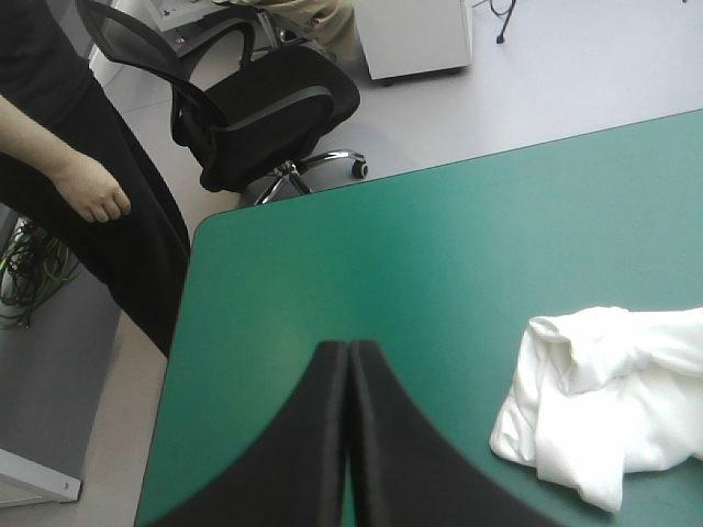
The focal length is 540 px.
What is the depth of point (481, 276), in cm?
59.1
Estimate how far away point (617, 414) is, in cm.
45.8
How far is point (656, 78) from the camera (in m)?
1.761
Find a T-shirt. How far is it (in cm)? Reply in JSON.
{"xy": [605, 406], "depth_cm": 46.5}
